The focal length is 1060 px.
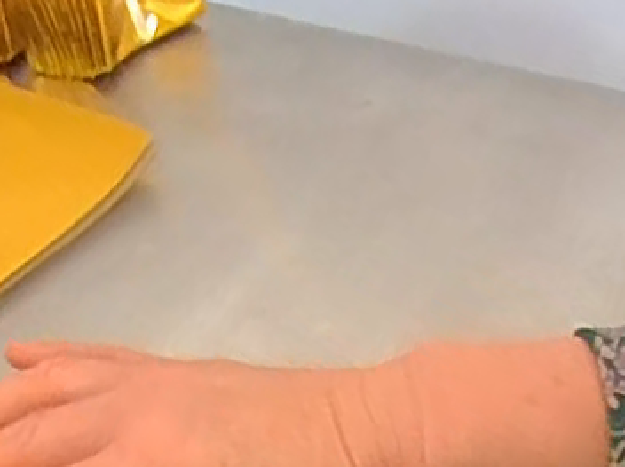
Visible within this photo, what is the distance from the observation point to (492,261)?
46.8 centimetres

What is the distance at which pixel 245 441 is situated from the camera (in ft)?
1.035

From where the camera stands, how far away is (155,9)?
2.132 ft

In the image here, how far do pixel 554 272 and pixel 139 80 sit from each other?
0.299 meters

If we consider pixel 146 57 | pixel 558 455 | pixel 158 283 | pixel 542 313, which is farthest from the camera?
pixel 146 57

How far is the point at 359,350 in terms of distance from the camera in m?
0.436

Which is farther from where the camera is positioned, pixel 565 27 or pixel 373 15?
pixel 373 15

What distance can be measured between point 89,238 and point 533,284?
210mm

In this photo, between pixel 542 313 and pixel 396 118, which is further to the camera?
pixel 396 118

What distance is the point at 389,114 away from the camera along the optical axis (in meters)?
0.571

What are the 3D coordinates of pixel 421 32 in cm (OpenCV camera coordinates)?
(10.0, -18.3, 96.5)

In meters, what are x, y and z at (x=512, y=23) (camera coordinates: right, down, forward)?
(0.173, -0.181, 0.916)

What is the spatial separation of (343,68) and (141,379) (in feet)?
1.062

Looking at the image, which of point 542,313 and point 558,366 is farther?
point 542,313

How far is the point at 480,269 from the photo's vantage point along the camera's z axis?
46.4cm

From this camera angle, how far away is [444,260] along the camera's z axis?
0.473 meters

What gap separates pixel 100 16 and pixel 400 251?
0.243m

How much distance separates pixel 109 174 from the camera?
1.745 feet

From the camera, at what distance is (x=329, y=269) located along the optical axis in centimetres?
48.2

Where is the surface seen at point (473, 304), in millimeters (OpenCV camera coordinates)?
(68, 30, 445)

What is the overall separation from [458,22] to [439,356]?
0.643m

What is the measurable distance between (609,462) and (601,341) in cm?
3.9

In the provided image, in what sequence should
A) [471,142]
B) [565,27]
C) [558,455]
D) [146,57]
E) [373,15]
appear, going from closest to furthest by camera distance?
1. [558,455]
2. [471,142]
3. [146,57]
4. [565,27]
5. [373,15]
